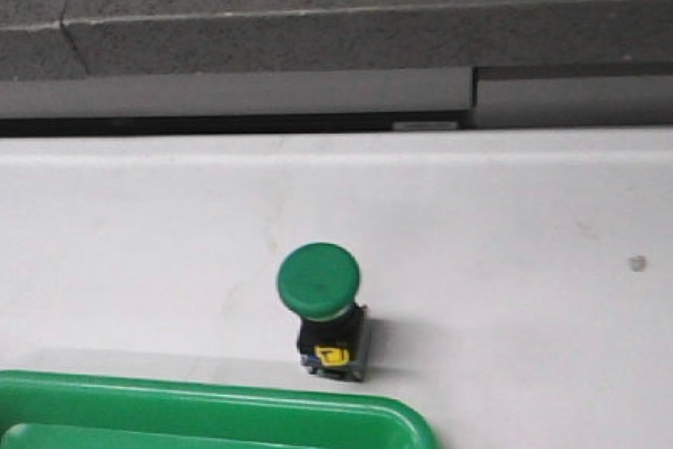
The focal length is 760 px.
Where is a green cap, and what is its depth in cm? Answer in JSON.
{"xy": [317, 275], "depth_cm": 34.0}
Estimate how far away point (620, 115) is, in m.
0.451
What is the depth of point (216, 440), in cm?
39.1
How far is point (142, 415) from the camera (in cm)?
39.1
